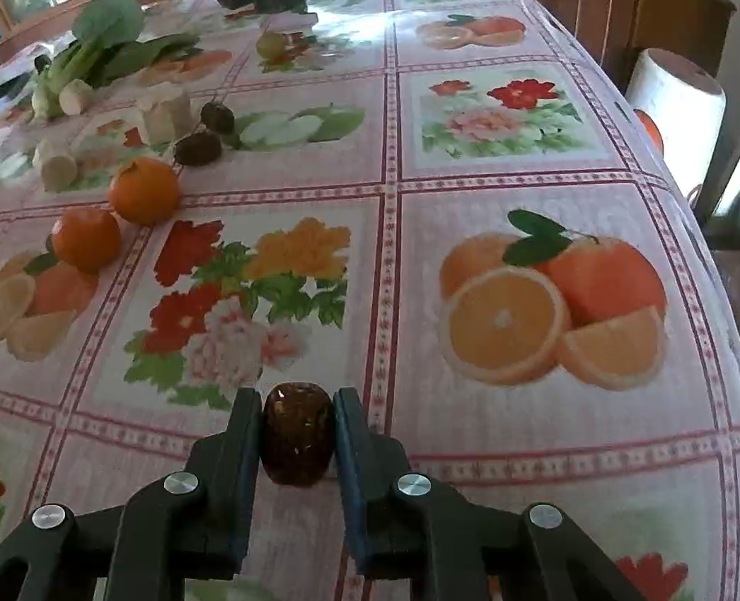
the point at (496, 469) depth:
11.8cm
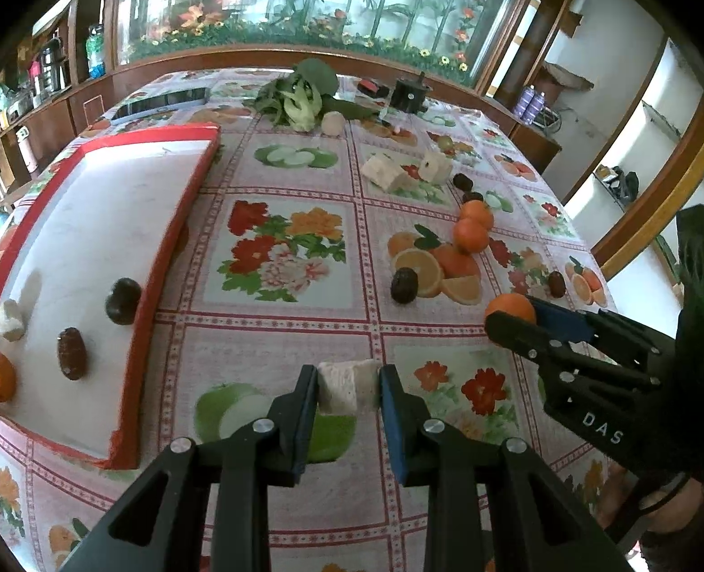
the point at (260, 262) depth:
18.0cm
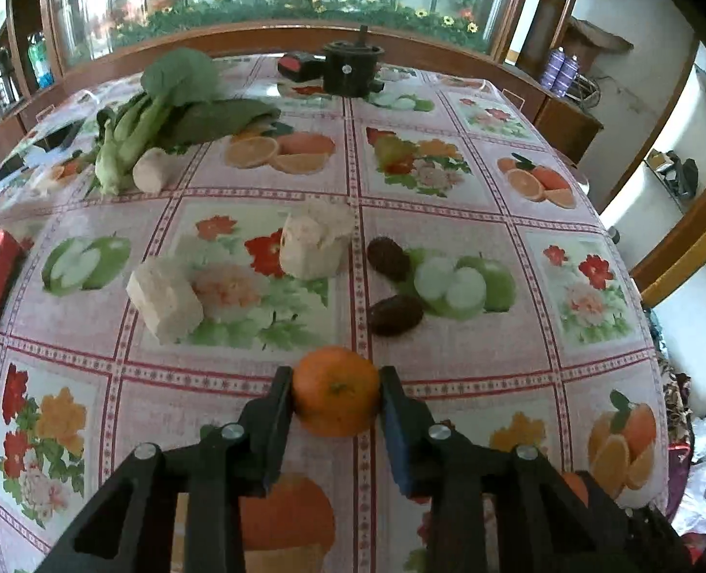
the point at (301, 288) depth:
15.2cm
